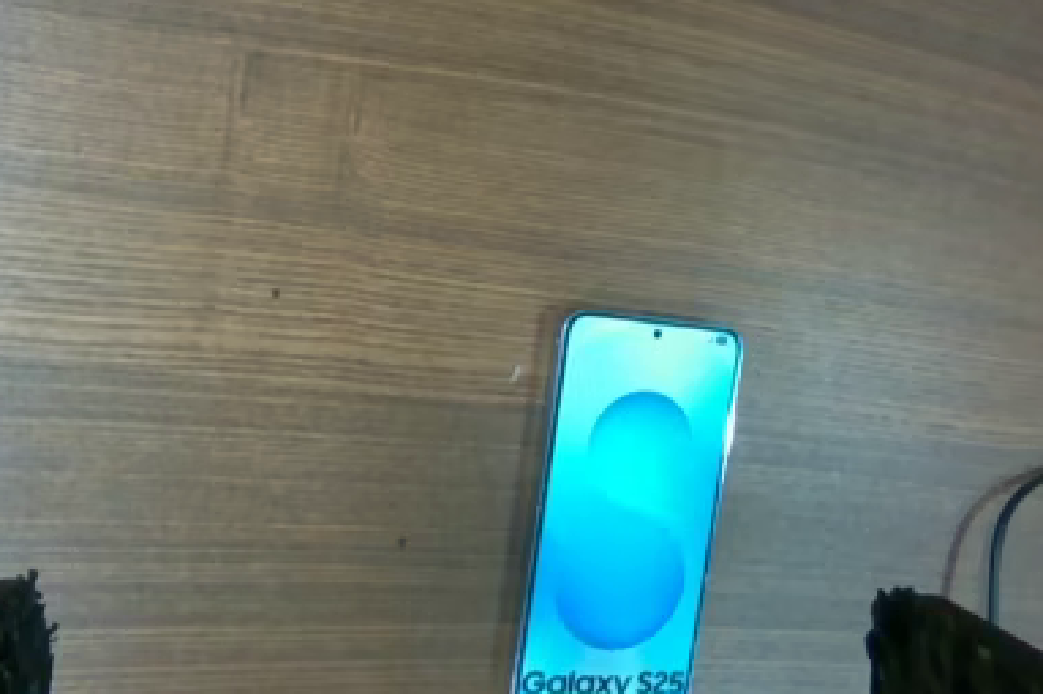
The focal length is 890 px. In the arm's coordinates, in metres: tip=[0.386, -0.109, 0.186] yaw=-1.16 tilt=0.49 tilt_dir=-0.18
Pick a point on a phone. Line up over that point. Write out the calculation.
Phone: at (644, 404)
Spot straight below the gripper: (301, 393)
Offset right in the image ≈ 0.118 m
Offset up in the image ≈ -0.007 m
Image right, in the arm's axes = (cos(yaw), sin(yaw)) = (cos(-1.16), sin(-1.16)) = (0.399, -0.917)
Image up, in the arm's axes = (-sin(yaw), cos(yaw)) = (0.917, 0.399)
Move = offset right × image right + offset up × image up = 0.118 × (0.399, -0.917) + (-0.007) × (0.917, 0.399) = (0.041, -0.111) m
New position = tip + move = (0.386, -0.109) + (0.041, -0.111) = (0.427, -0.220) m
Distance to move = √(0.041² + (-0.111)²) = 0.118 m
Already lined up (within 0.02 m)? 0.118 ≥ 0.02, so no
